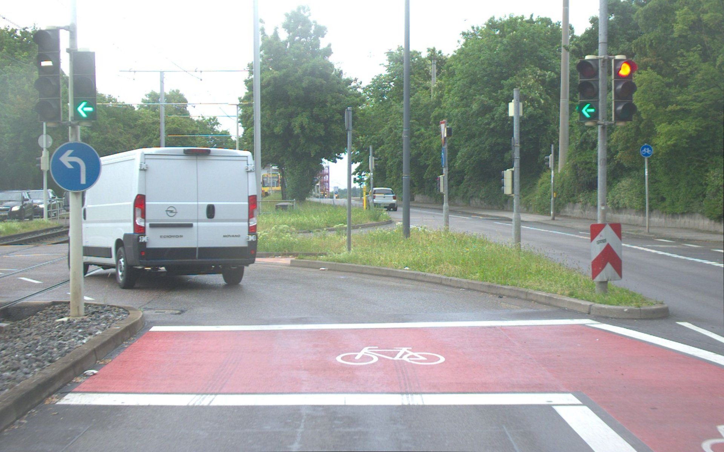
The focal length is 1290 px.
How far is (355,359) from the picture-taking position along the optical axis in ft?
39.2

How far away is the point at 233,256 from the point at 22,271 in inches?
262

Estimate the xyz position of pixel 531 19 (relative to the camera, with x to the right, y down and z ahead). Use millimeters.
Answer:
(10027, -11750, 75558)

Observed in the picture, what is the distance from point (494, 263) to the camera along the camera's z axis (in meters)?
21.5

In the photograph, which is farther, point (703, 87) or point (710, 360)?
point (703, 87)

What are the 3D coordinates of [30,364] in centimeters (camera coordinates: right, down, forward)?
(-270, 117, 1061)

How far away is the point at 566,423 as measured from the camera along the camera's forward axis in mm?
8651

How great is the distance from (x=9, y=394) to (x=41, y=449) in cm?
142

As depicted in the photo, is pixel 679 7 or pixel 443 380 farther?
pixel 679 7

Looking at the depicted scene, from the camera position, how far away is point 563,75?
72896mm

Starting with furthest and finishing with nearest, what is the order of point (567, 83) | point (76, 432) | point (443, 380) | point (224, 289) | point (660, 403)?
point (567, 83) → point (224, 289) → point (443, 380) → point (660, 403) → point (76, 432)

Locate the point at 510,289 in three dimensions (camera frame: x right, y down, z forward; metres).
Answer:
(2.17, 0.97, 18.56)

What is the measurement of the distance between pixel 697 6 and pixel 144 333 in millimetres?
36987

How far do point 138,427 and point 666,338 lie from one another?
685 cm

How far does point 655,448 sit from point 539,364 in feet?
12.3

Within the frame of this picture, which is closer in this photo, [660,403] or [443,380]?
[660,403]

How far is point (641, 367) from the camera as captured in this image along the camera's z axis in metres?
11.4

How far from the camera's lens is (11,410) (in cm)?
833

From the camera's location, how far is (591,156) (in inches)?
2279

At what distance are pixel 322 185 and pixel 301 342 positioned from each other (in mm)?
60212

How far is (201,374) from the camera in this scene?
1094 centimetres

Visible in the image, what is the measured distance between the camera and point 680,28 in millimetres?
46258

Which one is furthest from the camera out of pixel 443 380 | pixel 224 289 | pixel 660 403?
pixel 224 289
